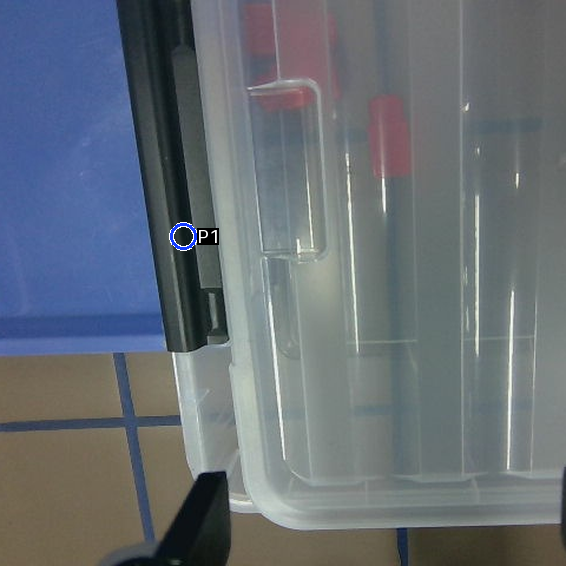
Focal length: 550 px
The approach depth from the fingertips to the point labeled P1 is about 0.115 m.
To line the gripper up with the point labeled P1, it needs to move 0.095 m to the left.
